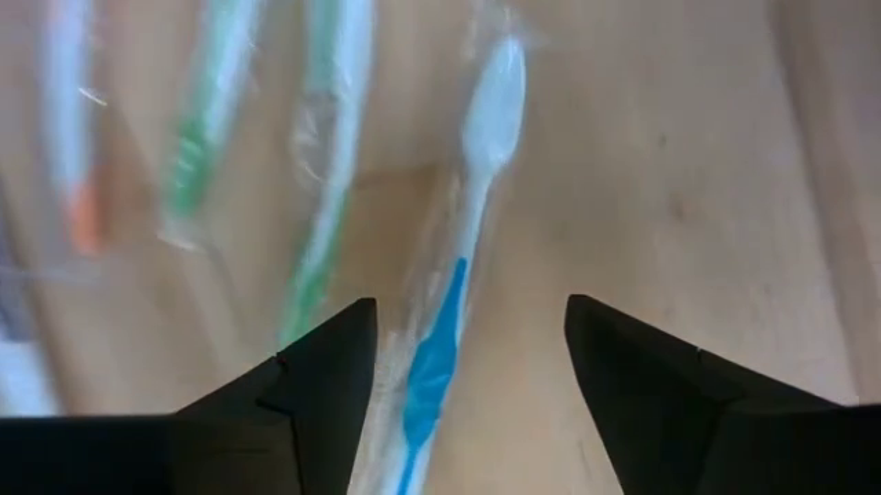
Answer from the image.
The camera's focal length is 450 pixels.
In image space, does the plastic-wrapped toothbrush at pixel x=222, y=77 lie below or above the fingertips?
Above.

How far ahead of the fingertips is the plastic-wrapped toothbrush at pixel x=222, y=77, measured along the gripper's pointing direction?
Approx. 3.6 centimeters.

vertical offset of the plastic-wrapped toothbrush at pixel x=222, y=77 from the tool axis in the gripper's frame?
Up: 5.5 centimeters.

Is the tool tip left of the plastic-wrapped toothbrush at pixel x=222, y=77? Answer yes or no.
No.

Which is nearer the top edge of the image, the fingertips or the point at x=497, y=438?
The fingertips.

